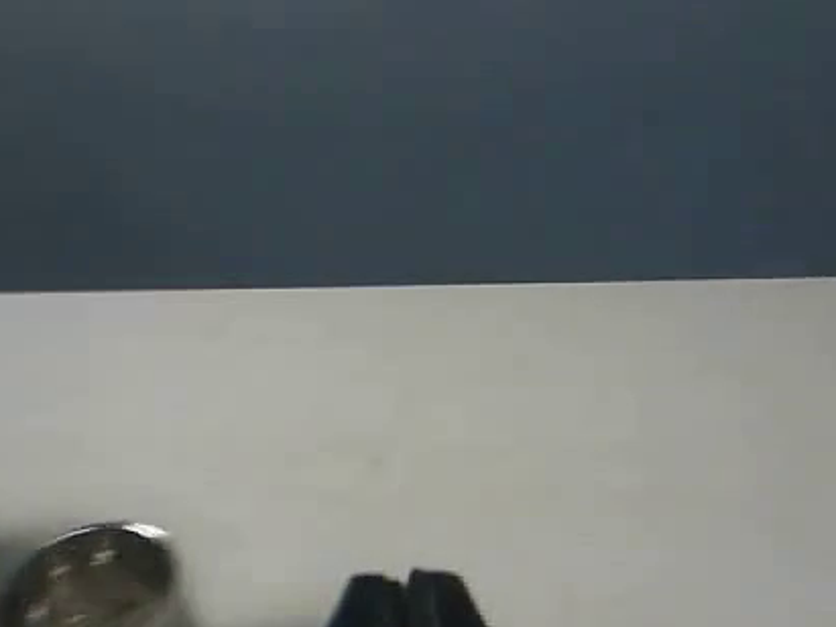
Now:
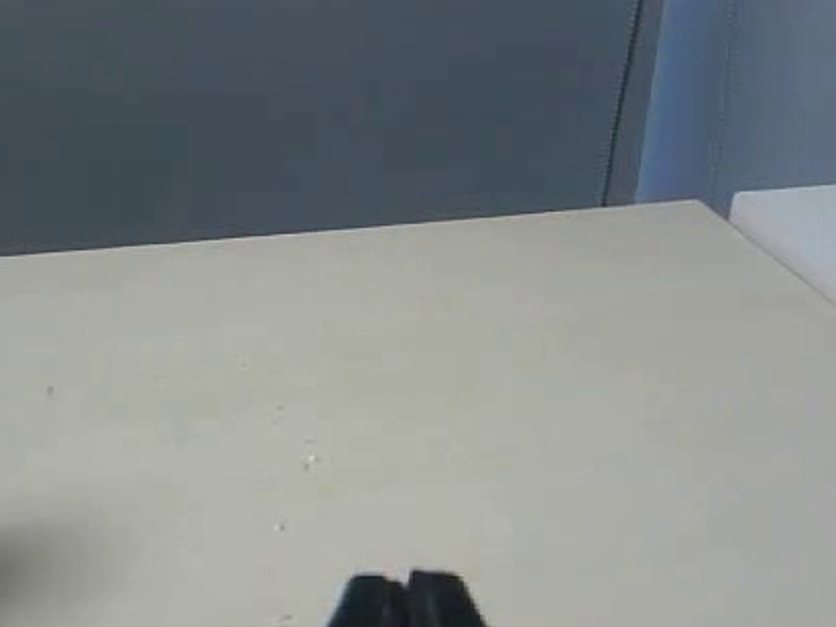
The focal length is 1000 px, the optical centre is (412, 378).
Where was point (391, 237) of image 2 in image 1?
[770, 315]
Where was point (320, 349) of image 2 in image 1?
[687, 461]
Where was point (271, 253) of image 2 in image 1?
[637, 321]
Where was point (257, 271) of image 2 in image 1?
[622, 344]
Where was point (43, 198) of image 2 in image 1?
[405, 193]
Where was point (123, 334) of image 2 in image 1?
[488, 408]
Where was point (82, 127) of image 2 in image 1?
[450, 129]
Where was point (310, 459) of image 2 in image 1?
[674, 607]
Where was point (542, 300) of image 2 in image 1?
out of view
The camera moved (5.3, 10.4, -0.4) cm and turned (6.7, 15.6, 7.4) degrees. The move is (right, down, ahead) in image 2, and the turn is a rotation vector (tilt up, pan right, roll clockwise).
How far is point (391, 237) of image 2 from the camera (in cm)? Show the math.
In image 1: (770, 315)
Lens distortion: small
Corrected for the turn = (770, 315) rotated by (-6.7, -15.6, -7.4) degrees = (481, 407)
Disparity in y = 407 - 237 = 170 px
Pixels from centre = 407 - 378 = 29 px
Depth = (focal length × move down - pixels from centre × move ahead) / disparity = (1000 × 10.4 - 29 × (-0.4)) / 170 = (10400 - (-11.6)) / 170 = 10411.6 / 170 = 61.2 cm
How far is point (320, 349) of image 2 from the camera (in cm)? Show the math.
In image 1: (687, 461)
Lens distortion: small
Corrected for the turn = (687, 461) rotated by (-6.7, -15.6, -7.4) degrees = (426, 557)
Disparity in y = 557 - 349 = 208 px
Pixels from centre = 557 - 378 = 179 px
Depth = (focal length × move down - pixels from centre × move ahead) / disparity = (1000 × 10.4 - 179 × (-0.4)) / 208 = (10400 - (-71.6)) / 208 = 10471.6 / 208 = 50.3 cm
